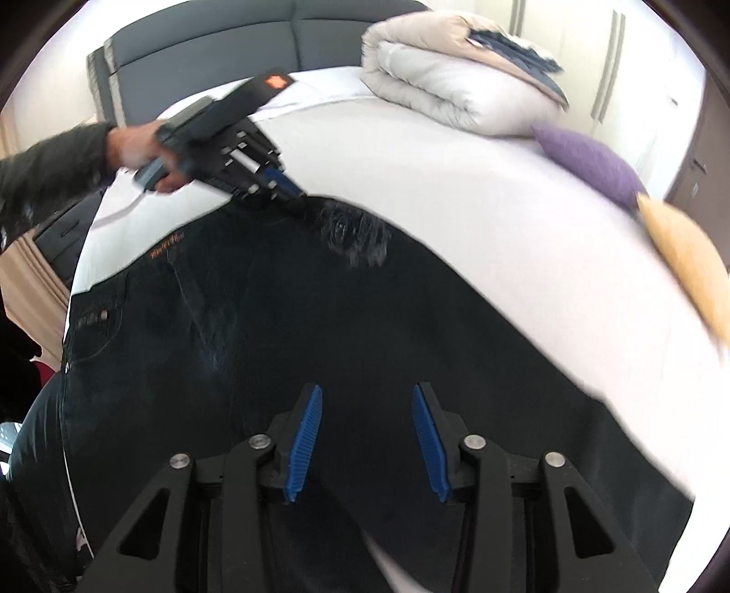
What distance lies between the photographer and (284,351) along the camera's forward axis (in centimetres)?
21.9

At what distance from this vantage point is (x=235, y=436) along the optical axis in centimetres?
17.5

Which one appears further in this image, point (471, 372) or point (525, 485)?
point (471, 372)

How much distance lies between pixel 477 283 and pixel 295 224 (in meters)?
0.22

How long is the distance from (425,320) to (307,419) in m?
0.17

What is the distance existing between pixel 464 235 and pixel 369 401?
0.862 feet

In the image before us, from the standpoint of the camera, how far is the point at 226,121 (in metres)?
0.18

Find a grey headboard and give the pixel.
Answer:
[227,54]

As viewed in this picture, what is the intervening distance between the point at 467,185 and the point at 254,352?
43.3 centimetres

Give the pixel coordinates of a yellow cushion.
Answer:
(685, 260)

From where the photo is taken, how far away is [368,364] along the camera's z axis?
21.5 centimetres

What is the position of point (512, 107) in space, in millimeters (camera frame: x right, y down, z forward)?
(451, -635, 585)

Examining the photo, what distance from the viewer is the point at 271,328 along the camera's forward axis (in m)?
0.23

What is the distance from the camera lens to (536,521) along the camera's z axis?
51 millimetres

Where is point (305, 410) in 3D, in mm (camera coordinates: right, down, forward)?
(-22, 35, 97)

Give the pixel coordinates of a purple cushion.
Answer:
(588, 159)

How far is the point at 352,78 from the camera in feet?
2.95

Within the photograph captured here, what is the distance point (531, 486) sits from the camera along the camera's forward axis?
61 millimetres

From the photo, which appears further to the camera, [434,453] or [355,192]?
[355,192]

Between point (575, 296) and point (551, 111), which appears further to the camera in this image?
point (551, 111)
